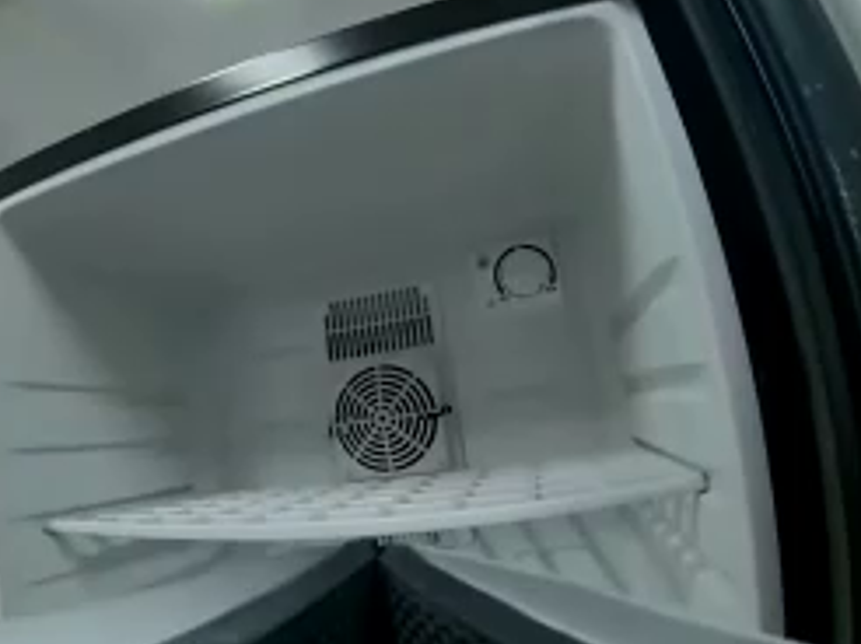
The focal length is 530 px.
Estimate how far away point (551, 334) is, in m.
0.37
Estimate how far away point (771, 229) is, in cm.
13.6
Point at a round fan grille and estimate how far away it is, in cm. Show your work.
Pixel: (390, 418)
Edges: (350, 455), (425, 381)
Apparent span = √((425 − 350)² + (455 − 381)²) = 105 px
Real span ≈ 8.0 cm
Depth = focal length × real span ÷ apparent span = 530 × 8.0 ÷ 105 = 40.4 cm
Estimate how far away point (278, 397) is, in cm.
42.6
